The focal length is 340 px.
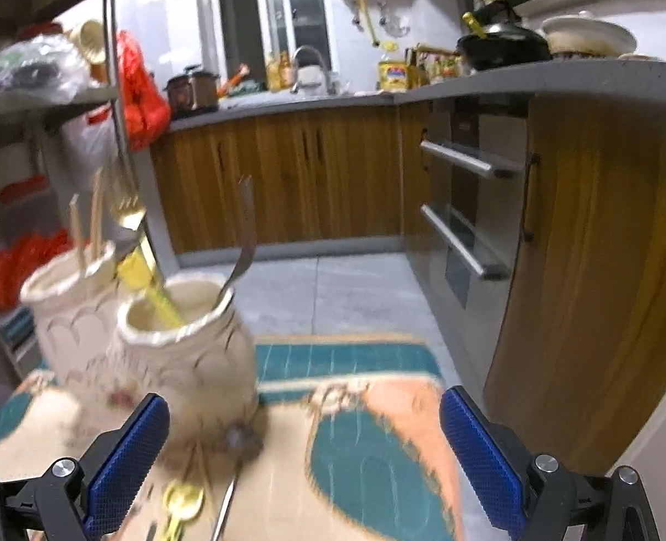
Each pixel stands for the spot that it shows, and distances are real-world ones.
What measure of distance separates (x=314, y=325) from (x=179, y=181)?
3.277 ft

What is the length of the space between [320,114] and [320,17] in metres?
0.983

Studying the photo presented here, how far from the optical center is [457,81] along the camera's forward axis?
64.2 cm

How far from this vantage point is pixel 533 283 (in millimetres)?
501

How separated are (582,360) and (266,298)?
4.004 ft

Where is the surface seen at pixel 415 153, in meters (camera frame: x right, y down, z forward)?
(0.325, -0.462, 1.250)

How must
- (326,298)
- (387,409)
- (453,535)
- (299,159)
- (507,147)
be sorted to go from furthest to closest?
(299,159) → (326,298) → (507,147) → (387,409) → (453,535)

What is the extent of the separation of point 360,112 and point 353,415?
1.444 m

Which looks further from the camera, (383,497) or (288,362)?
(288,362)

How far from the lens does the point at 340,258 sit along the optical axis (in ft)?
5.622

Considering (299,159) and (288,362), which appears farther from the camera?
(299,159)

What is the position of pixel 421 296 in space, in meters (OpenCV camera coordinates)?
(0.362, 0.100, 1.347)

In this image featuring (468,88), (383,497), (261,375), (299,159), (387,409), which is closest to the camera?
(383,497)

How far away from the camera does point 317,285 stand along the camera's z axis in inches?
58.61

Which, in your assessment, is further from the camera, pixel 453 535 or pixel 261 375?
pixel 261 375

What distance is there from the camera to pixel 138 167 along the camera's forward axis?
1359 millimetres

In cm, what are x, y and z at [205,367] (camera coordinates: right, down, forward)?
(-7.5, 5.7, 18.4)

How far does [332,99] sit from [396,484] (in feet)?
4.914

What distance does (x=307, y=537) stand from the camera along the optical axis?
146 mm

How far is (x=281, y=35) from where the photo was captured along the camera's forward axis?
1787 millimetres

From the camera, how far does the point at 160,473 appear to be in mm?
182

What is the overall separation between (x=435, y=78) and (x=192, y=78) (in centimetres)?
124.4

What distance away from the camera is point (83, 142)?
2.410 feet
